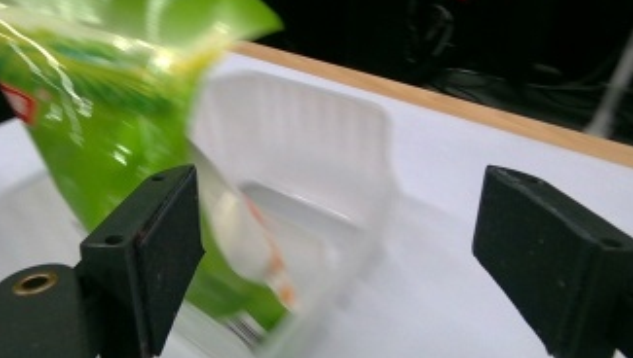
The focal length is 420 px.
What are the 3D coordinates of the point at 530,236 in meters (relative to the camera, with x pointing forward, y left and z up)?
(0.084, -0.042, -0.011)

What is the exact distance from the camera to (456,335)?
0.238 metres

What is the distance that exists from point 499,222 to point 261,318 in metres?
0.147

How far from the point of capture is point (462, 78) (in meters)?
1.824

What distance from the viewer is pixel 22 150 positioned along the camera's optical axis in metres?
0.387

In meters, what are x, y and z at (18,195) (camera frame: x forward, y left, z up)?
(0.227, 0.165, -0.009)

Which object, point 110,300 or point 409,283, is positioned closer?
point 110,300

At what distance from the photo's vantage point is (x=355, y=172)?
0.290 meters

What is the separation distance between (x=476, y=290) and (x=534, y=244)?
0.636ft

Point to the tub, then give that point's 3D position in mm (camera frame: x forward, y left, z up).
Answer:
[298, 135], at (302, 13, 31)

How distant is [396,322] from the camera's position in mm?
245

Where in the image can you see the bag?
[84,69]

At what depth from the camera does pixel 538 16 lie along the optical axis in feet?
4.701

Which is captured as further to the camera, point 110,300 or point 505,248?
point 505,248

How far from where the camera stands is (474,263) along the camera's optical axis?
0.905 ft

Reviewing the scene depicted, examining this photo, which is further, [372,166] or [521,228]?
[372,166]

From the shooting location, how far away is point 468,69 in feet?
6.053

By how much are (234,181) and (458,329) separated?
194mm

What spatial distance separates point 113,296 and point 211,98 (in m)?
0.257
